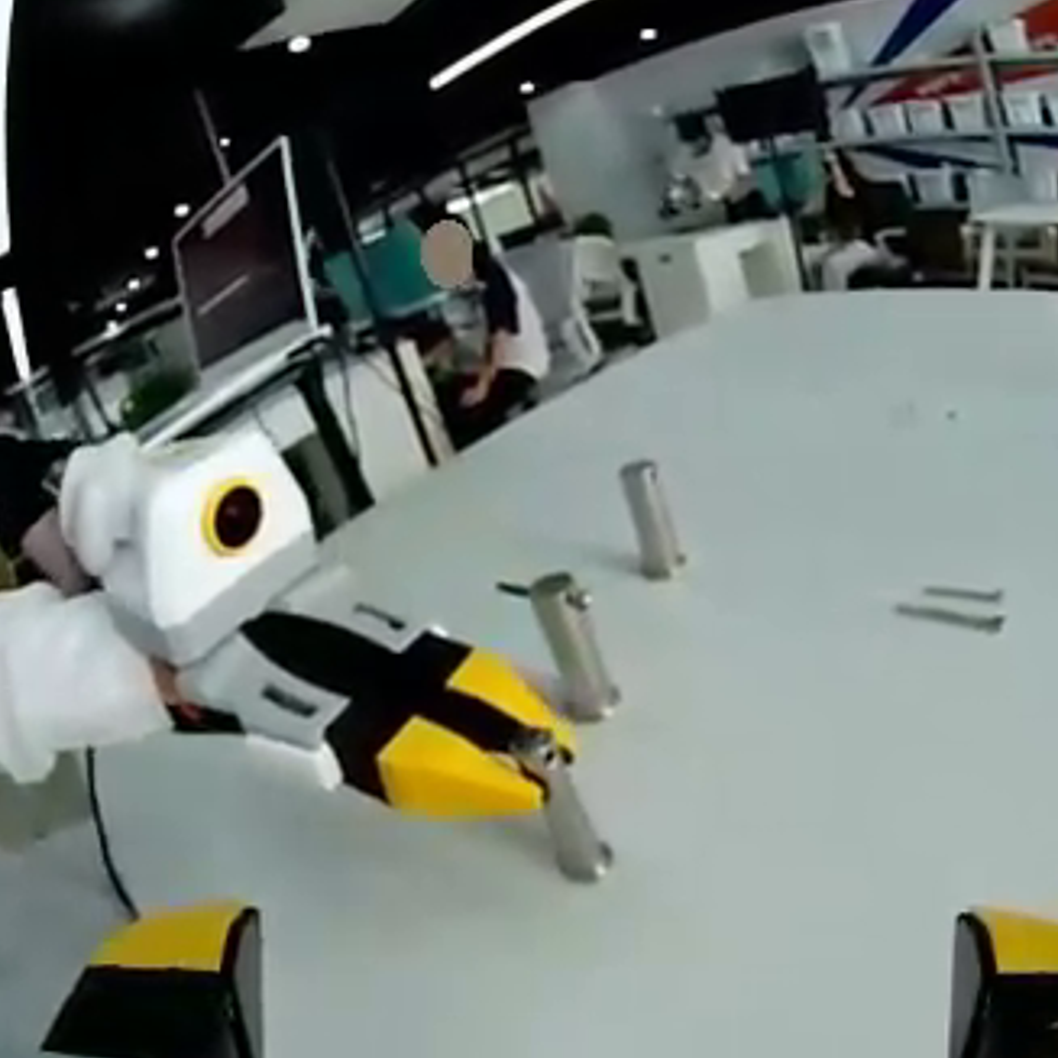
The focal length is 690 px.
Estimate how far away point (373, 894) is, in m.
0.242
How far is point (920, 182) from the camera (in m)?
3.763
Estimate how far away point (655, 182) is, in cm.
470.0
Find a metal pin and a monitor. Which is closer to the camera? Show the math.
Metal pin: pixel (664, 554), depth ≈ 37.1 cm
Monitor: pixel (241, 253), depth ≈ 69.1 cm
Depths: 37.1 < 69.1
Answer: metal pin
